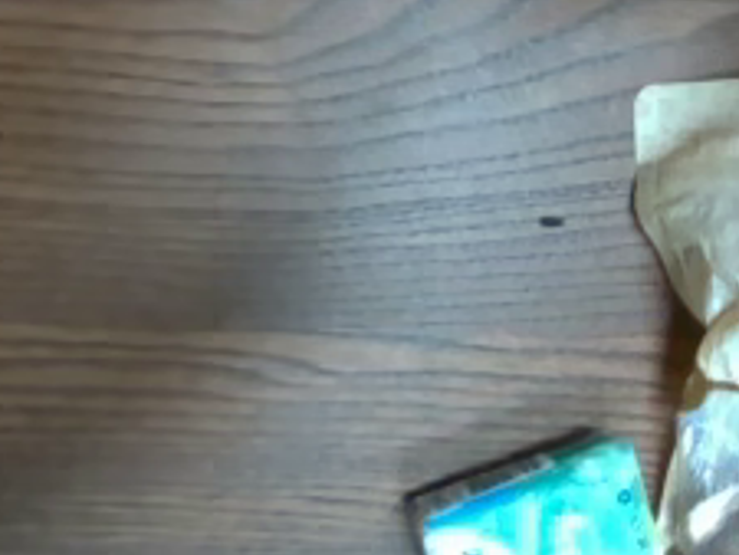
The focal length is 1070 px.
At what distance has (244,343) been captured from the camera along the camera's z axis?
0.360 metres

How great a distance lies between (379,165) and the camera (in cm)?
35.9

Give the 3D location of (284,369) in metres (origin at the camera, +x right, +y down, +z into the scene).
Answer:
(-0.028, 0.031, 0.363)

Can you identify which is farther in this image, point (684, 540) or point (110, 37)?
point (684, 540)

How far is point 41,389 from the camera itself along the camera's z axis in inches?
13.96

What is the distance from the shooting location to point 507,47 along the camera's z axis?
35.9 cm

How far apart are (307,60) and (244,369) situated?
10.5cm

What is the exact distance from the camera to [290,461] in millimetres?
366

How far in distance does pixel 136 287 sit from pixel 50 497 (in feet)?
0.244

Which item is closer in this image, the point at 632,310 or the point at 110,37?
the point at 110,37

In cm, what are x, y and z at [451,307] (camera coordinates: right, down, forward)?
(2.9, 1.0, 36.7)

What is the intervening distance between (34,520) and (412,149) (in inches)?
6.85

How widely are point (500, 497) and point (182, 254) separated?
0.131 m

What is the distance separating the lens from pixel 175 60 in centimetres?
34.8

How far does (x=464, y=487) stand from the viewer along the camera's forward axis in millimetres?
361

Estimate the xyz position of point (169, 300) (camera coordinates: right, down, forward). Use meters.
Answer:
(-0.065, 0.007, 0.356)

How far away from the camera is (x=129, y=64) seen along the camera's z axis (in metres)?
0.346

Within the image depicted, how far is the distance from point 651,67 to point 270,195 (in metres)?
0.140

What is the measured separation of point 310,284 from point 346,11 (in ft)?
0.300

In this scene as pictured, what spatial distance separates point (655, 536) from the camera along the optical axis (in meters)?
0.356
